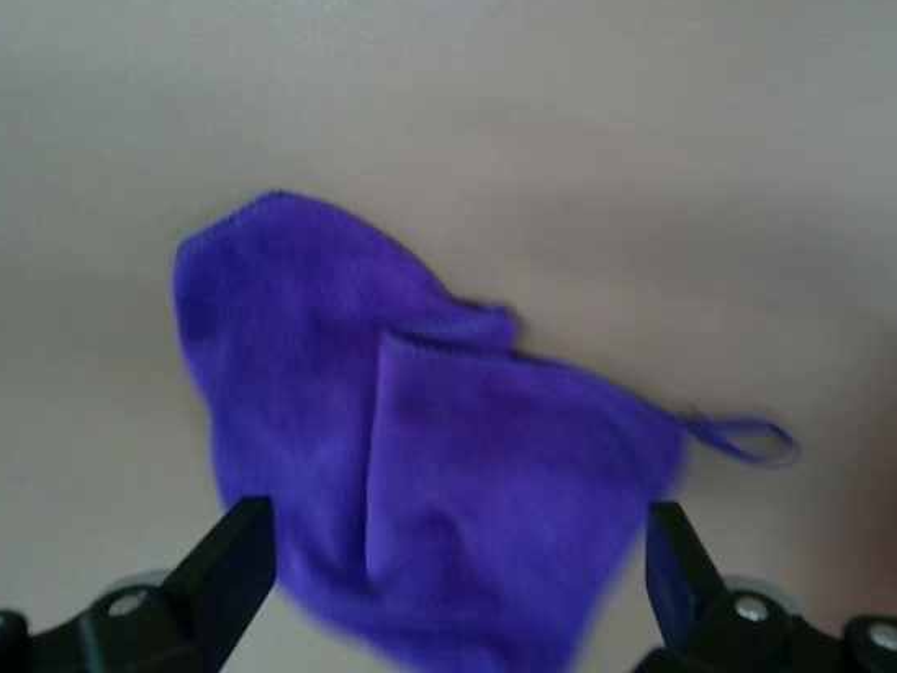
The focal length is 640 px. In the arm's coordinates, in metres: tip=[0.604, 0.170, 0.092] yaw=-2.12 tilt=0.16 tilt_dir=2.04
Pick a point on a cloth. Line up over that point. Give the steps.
Cloth: pixel (439, 442)
Where the gripper would land: (496, 381)
Gap right in the picture ~ -0.024 m
Gap up in the picture ~ -0.026 m
Picture right, in the arm's axes = (cos(yaw), sin(yaw)) = (cos(-2.12), sin(-2.12)) = (-0.522, -0.853)
Picture up, in the arm's axes = (-sin(yaw), cos(yaw)) = (0.853, -0.522)
Move = gap right * picture right + gap up * picture up = -0.024 * (-0.522, -0.853) + (-0.026) * (0.853, -0.522) = (-0.010, 0.034) m
Goal = tip + move = (0.604, 0.170) + (-0.010, 0.034) = (0.594, 0.204) m
Length of the move = sqrt((-0.010)**2 + 0.034**2) = 0.035 m
Lined up already (within 0.02 m)? 0.035 >= 0.02, so no
